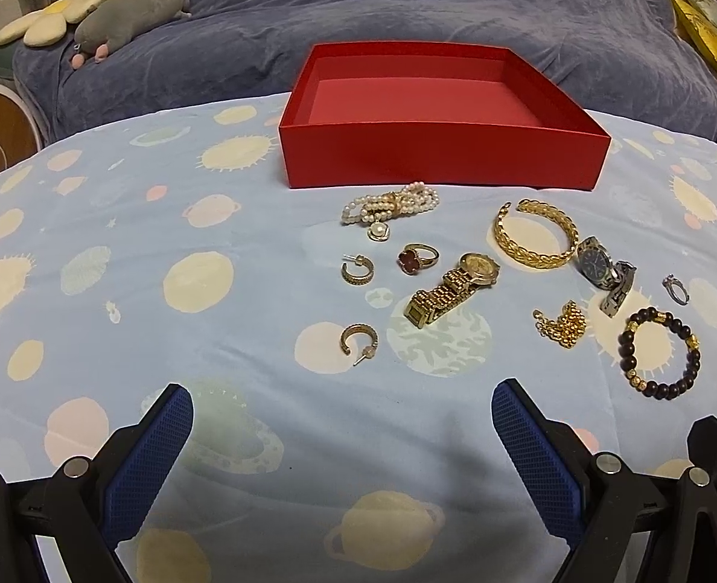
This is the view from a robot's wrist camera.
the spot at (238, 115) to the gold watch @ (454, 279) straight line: 11.9 inches
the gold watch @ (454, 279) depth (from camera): 7.5 inches
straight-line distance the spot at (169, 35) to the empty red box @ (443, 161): 38.4 inches
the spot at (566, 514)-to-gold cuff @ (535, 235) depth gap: 6.3 inches
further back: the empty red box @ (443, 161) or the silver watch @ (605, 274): the empty red box
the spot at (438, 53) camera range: 14.8 inches
